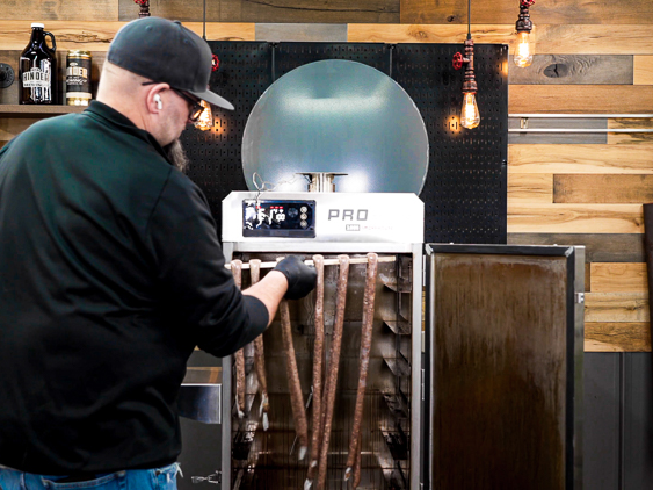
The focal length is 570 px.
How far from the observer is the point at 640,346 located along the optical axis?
2.86 metres

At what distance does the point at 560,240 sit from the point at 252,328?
2123 millimetres

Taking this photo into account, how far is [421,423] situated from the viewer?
79.7 inches

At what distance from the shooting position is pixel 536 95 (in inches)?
114

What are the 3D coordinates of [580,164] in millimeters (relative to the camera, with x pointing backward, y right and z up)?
(-2886, 1286, 408)

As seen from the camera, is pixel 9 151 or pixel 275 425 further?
pixel 275 425

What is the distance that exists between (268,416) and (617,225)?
1963 mm

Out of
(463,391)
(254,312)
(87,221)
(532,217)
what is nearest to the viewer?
(87,221)

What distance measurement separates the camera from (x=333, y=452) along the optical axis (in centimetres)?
235

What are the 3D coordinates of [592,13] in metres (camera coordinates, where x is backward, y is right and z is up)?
(-2.88, 1.34, 1.17)

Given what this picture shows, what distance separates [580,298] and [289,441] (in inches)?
49.9

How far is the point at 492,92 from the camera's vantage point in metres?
2.82

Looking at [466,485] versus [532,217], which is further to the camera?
[532,217]

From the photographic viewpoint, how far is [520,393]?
196 centimetres

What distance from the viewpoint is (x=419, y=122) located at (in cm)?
258

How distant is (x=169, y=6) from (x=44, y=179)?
6.87ft

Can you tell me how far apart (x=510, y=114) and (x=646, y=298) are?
115 cm

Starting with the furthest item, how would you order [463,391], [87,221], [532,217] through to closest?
[532,217] > [463,391] > [87,221]

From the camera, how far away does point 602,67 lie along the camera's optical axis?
2.88 metres

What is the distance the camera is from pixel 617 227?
9.47 feet

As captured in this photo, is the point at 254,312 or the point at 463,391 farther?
the point at 463,391

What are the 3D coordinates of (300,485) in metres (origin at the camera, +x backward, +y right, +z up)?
(-2.30, -0.10, -0.96)

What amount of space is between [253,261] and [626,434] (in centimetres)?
217
